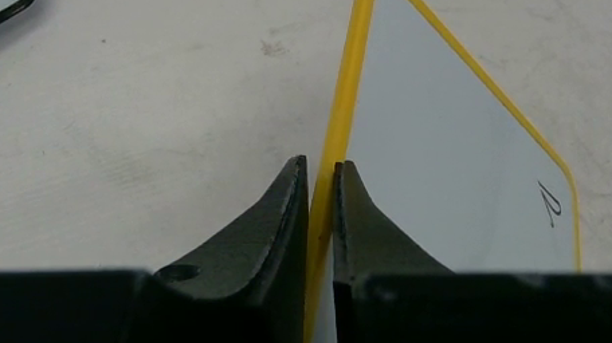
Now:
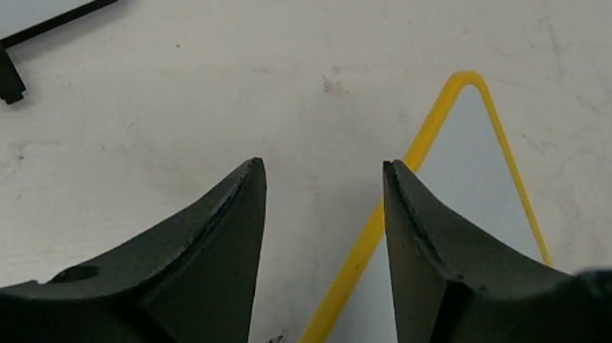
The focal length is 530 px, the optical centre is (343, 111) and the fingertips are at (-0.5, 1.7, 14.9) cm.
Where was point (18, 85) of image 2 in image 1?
out of view
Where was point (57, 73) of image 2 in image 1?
out of view
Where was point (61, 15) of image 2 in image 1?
out of view
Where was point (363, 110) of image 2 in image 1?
[308, 64]
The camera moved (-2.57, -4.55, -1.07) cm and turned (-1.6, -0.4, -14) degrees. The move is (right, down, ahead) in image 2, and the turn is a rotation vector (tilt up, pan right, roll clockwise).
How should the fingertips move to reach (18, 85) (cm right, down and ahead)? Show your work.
Same point in image 1: out of view, so can't triangulate
Estimated depth ≈ 27.4 cm
Right of the camera ≈ -17.1 cm
Down from the camera ≈ -1.4 cm
Offset = (right, down, depth) − fingertips = (-17.1, -1.4, 27.4) − (-0.5, 1.7, 14.9) = (-16.6, -3.1, 12.5) cm
Between the fingers? no
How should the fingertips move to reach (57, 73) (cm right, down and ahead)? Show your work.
Same point in image 1: out of view, so can't triangulate
Estimated depth ≈ 30.4 cm
Right of the camera ≈ -16.6 cm
Down from the camera ≈ -2.3 cm
Offset = (right, down, depth) − fingertips = (-16.6, -2.3, 30.4) − (-0.5, 1.7, 14.9) = (-16.1, -4.0, 15.5) cm
Between the fingers? no
